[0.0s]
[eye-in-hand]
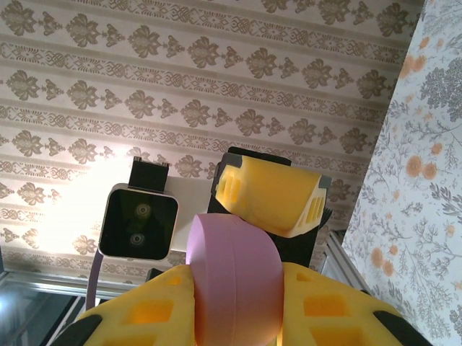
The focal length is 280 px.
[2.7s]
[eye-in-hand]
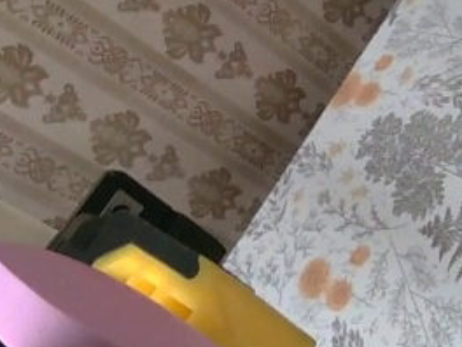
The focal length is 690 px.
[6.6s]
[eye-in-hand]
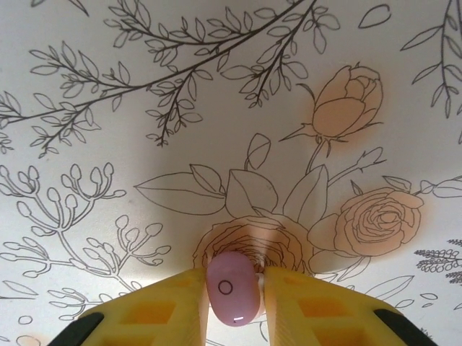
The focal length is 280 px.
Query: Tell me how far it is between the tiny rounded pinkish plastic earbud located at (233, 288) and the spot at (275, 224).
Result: 2.3 cm
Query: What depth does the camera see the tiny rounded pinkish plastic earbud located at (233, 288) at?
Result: 8.4 cm
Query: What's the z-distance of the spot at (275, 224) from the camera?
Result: 8.6 cm
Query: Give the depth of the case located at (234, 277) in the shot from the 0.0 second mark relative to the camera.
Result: 7.9 cm
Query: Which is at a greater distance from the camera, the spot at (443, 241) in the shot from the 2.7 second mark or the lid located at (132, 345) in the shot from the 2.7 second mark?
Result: The spot at (443, 241) in the shot from the 2.7 second mark
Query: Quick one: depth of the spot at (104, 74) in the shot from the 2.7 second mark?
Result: 73.5 cm
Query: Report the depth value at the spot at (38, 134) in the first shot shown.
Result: 69.8 cm
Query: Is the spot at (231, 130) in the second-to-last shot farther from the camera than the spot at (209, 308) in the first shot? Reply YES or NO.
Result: YES
